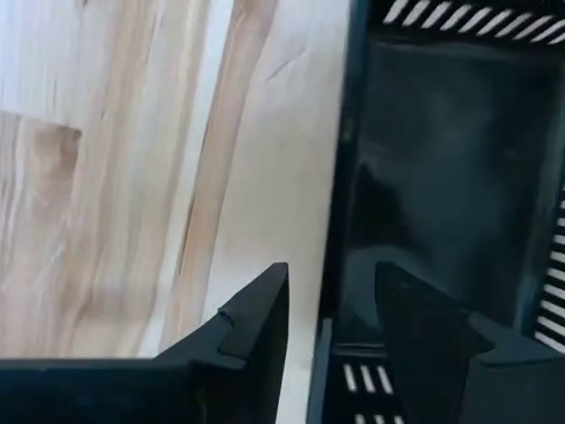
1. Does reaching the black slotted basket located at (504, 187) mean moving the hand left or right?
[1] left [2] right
2
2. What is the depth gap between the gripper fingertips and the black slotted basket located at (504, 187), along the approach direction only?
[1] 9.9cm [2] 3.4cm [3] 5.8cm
3
